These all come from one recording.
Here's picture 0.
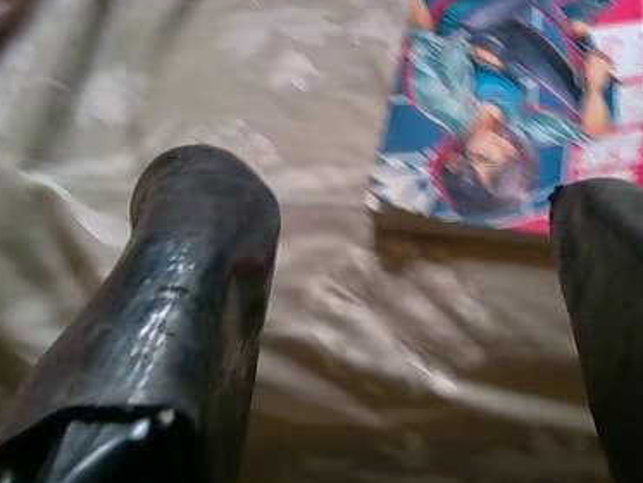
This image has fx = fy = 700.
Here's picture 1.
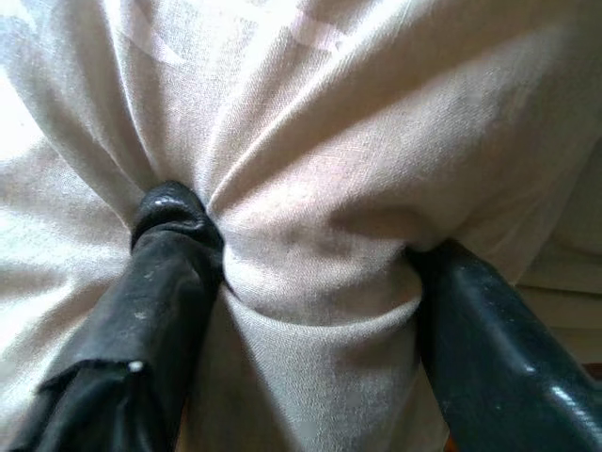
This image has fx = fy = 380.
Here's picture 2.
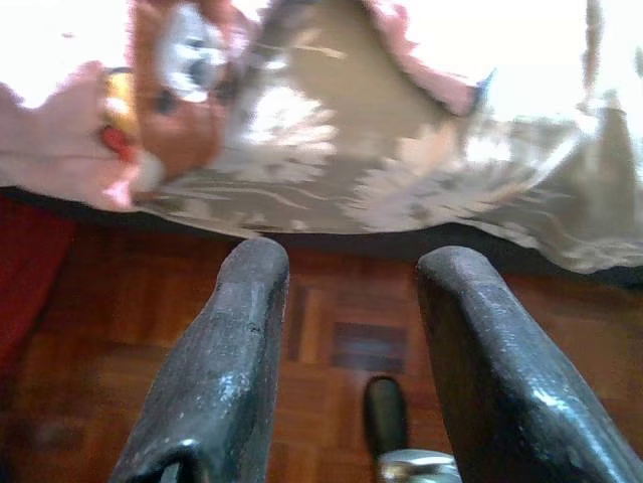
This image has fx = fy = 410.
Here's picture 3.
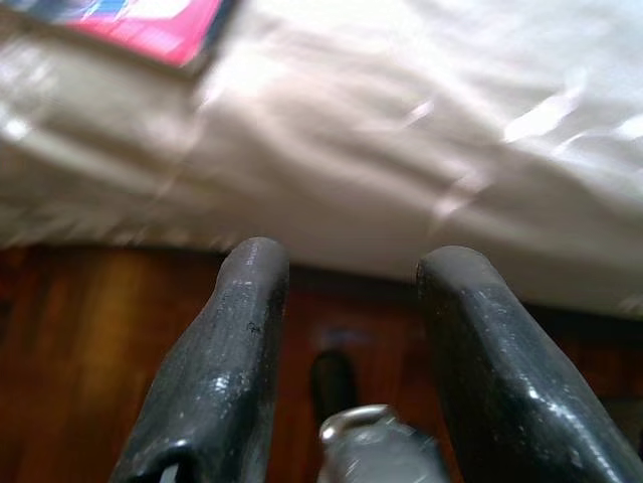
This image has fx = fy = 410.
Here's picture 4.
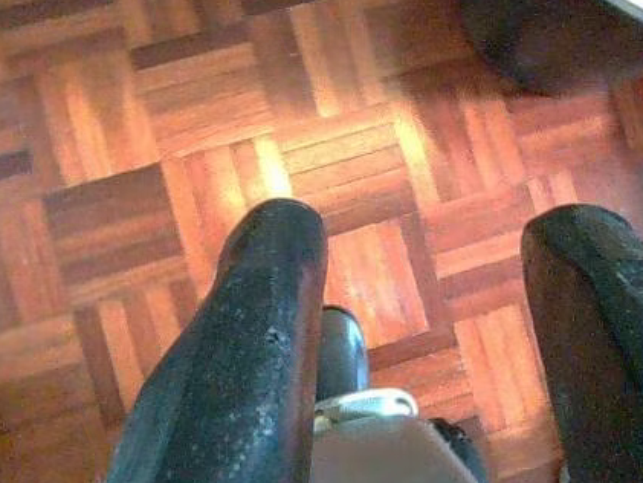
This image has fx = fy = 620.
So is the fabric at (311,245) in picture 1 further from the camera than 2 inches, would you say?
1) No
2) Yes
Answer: 2
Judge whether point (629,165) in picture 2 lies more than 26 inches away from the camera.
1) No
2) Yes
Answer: 1
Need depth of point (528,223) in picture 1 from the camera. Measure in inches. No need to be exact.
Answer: 3 inches
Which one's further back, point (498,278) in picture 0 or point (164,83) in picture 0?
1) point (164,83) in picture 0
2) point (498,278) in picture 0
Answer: 1
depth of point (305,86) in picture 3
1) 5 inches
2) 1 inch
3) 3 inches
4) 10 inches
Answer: 4
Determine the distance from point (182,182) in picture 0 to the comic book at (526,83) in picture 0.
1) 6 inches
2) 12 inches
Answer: 2
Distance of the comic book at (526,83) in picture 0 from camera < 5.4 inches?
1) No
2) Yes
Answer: 1
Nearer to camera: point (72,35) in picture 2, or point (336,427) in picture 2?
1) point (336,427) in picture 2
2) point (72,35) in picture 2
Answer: 2
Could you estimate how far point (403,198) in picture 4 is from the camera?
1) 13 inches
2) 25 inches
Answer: 2
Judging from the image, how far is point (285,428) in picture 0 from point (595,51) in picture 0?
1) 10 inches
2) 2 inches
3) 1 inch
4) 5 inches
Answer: 1
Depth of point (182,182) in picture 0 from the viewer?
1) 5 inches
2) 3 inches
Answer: 2
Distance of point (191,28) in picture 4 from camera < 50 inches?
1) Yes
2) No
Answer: 1
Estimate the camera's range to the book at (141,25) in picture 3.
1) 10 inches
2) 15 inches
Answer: 1
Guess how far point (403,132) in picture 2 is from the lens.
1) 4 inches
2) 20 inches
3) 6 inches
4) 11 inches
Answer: 4
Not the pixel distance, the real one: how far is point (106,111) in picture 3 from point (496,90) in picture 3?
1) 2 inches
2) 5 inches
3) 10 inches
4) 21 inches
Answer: 3
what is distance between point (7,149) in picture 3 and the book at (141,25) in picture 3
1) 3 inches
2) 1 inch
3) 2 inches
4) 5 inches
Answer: 4
